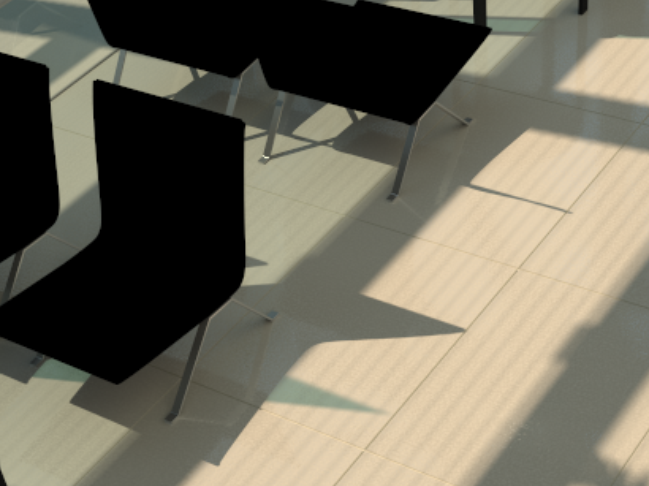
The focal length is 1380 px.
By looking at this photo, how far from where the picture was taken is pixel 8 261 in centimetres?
592

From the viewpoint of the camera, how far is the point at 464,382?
5.02m

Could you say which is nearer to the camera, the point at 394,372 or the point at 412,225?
the point at 394,372

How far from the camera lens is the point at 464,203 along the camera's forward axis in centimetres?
590

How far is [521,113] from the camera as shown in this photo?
6401 mm

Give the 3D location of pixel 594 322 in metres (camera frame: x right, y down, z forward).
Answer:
(1.01, 0.30, 5.21)

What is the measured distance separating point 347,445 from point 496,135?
6.54ft

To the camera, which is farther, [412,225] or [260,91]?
[260,91]

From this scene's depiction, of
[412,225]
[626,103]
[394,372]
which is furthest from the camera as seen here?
[626,103]

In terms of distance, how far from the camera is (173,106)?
5090 millimetres

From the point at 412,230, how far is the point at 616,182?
2.92ft

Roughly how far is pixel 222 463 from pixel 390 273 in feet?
3.86

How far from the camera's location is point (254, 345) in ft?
17.4

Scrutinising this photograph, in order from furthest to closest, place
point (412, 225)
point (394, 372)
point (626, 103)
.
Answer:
point (626, 103), point (412, 225), point (394, 372)

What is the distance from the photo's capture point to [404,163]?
597 cm

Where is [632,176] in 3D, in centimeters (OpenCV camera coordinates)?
(129, -27, 592)

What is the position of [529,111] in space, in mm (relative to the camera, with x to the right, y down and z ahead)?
(924, -578, 6404)

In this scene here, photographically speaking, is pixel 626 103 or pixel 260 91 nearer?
pixel 626 103

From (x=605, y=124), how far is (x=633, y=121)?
0.41ft

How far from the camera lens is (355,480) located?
15.4 feet

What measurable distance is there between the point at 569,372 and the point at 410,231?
107 cm

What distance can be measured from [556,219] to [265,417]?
5.14 feet

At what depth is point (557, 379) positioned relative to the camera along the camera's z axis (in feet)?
16.3
